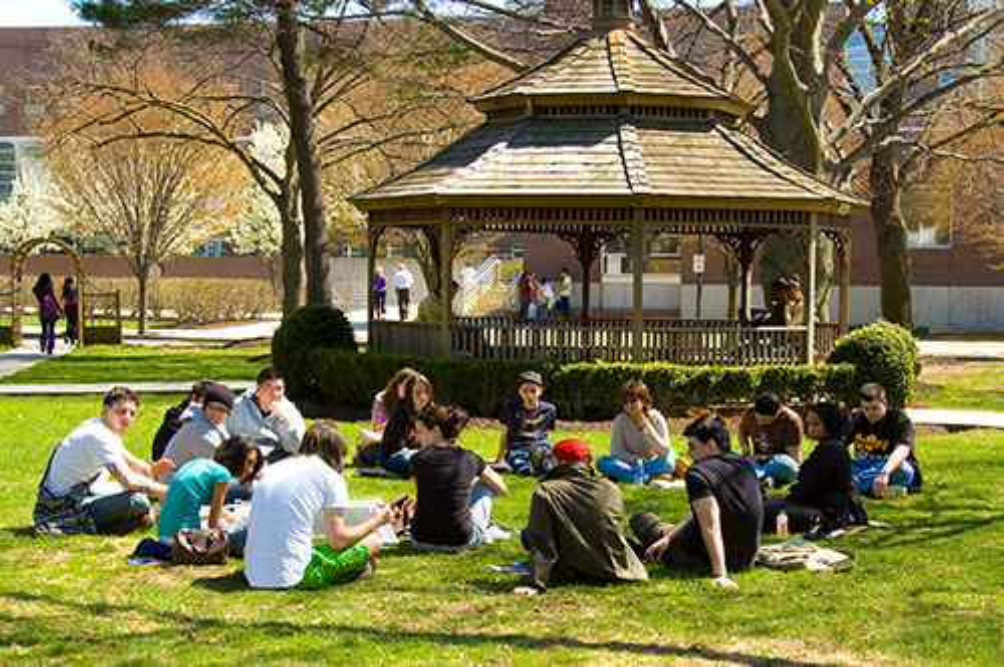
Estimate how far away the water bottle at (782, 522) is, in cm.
852.3
